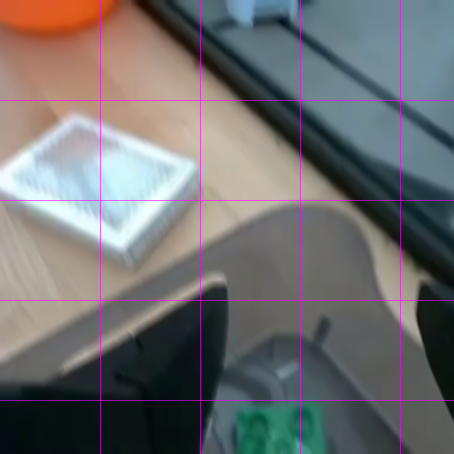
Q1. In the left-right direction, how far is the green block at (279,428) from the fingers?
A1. left by 1.1 centimeters

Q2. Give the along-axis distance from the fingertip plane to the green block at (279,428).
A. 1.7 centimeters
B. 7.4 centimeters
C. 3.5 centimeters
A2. A. 1.7 centimeters

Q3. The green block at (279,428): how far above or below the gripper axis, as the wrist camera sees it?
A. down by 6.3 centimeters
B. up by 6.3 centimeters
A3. A. down by 6.3 centimeters

